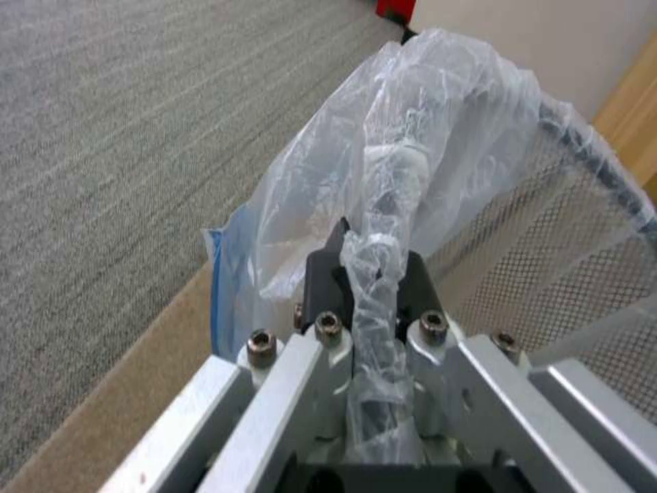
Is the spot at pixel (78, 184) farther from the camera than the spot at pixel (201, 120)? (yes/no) No.
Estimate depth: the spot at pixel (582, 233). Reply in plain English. The spot at pixel (582, 233) has a depth from the camera of 0.19 metres.
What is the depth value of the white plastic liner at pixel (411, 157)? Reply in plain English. The distance between the lens and the white plastic liner at pixel (411, 157) is 0.12 metres.
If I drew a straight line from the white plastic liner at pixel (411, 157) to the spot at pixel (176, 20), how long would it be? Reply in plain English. Between the white plastic liner at pixel (411, 157) and the spot at pixel (176, 20), the distance is 0.99 metres.
